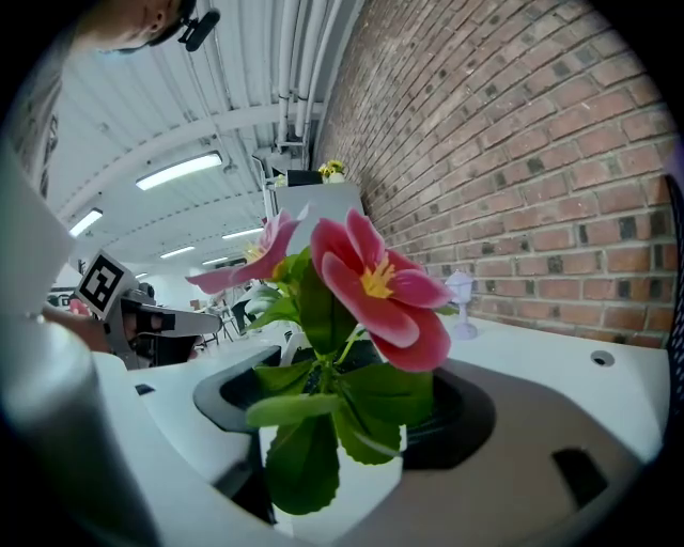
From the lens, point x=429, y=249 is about 617 mm away.
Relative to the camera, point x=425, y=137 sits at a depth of 462 mm.
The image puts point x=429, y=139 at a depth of 453 mm.
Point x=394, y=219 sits 784 mm from the camera.
